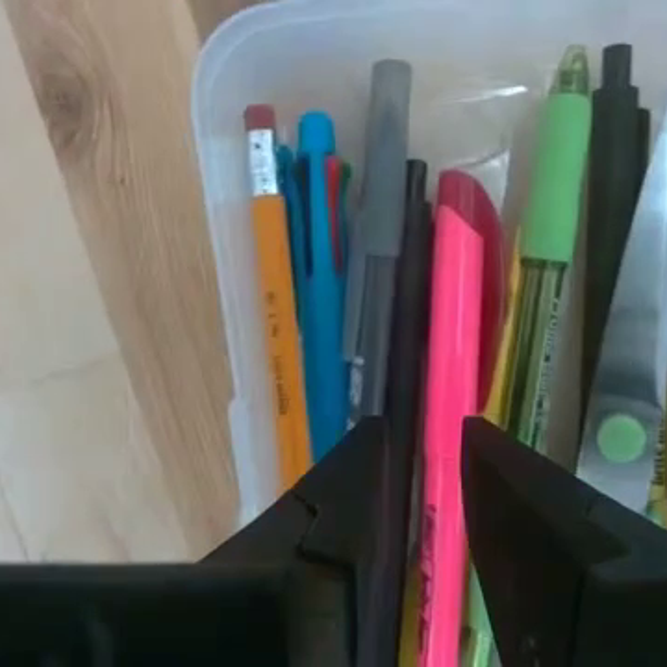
Input: fingers to the box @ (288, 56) how far
Roughly is fine.
Output: approximately 98 mm
Input: Give the fingertip-relative position of the blue pen @ (321, 286), gripper frame. Roughly is fine.
Output: 20 mm left, 19 mm up, 33 mm forward
Input: What is the vertical displacement of the orange pencil @ (267, 206) from the gripper axis in the end effector's frame? Roughly is fine.
Output: 36 mm up
Input: Would the gripper have to move left or right to meet the orange pencil @ (267, 206)?
Output: left
Input: sideways move needed to align with the pink marker @ (458, 269)? Roughly is fine.
Output: 10 mm right
Input: What's the forward offset of the orange pencil @ (267, 206) from the fingertips along the tool axis? Roughly is fine.
Output: approximately 36 mm
Input: if the hand moves 76 mm straight ahead, does it still fall short of the pink marker @ (458, 269)
(Y/N)
Output: N
